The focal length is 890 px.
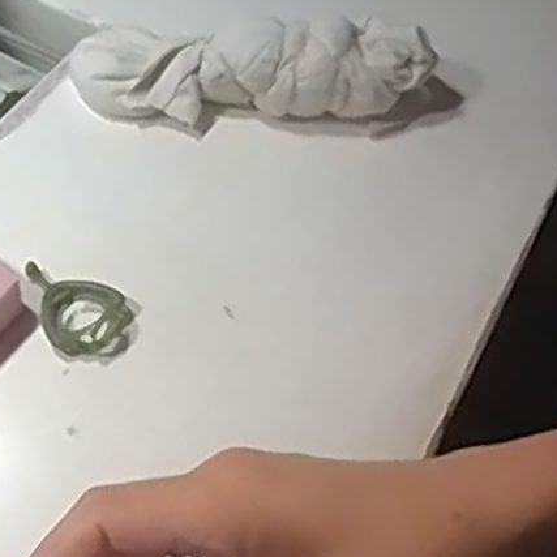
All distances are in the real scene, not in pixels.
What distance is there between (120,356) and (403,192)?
168 mm

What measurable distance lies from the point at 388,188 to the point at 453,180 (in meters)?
0.034

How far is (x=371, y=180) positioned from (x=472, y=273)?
0.225 feet

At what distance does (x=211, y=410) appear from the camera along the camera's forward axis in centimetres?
37.7

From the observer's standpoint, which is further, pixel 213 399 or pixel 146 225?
pixel 146 225

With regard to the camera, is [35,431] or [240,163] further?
[240,163]

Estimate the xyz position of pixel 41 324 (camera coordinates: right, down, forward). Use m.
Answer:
(-0.103, 0.020, 0.379)

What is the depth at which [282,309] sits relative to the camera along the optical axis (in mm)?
405

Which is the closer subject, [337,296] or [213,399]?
[213,399]

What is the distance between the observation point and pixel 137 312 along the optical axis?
1.289 feet

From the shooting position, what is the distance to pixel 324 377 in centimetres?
39.3

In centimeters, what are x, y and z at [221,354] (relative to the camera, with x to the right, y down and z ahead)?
(-2.5, 3.3, 39.0)

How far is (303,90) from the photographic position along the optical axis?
1.471ft

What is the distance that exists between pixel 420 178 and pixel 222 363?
0.485 ft

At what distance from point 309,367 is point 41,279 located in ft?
0.414

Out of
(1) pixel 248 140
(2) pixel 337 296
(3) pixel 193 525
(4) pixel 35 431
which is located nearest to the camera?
(3) pixel 193 525

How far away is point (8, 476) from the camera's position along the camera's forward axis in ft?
1.128

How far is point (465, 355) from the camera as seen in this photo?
15.98 inches

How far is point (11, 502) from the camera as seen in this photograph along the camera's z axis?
339mm

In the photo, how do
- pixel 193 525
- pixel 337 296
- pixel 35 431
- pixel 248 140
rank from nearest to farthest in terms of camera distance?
pixel 193 525
pixel 35 431
pixel 337 296
pixel 248 140

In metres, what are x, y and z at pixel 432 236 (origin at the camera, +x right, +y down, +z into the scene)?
(0.074, -0.021, 0.442)

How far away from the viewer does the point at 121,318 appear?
38.7cm

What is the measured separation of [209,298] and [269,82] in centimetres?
12.0
